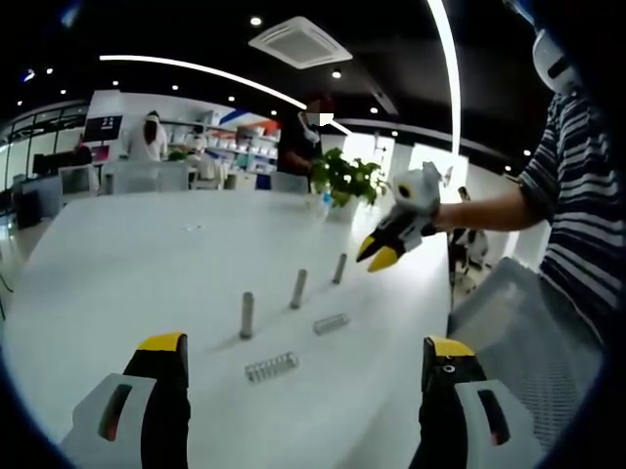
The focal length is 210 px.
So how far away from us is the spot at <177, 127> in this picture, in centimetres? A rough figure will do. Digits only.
341
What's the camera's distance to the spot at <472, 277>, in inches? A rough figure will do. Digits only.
112
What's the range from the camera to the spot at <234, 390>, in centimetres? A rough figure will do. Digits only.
14
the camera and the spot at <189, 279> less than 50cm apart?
Yes
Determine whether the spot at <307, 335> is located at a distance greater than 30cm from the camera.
No
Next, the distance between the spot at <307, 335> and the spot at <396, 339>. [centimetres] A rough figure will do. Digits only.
13
